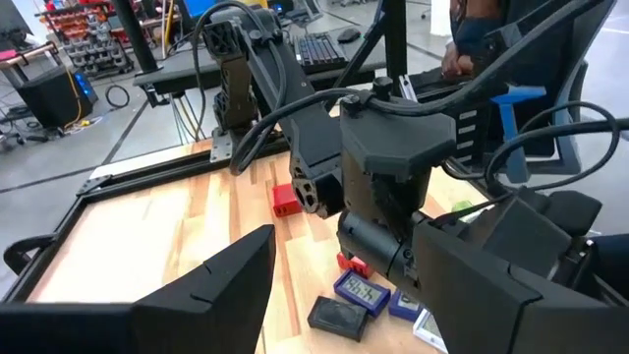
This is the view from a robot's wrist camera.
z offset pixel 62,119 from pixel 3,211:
133 centimetres.
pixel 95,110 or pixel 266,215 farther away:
Pixel 95,110.
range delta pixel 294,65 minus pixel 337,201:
5 centimetres.
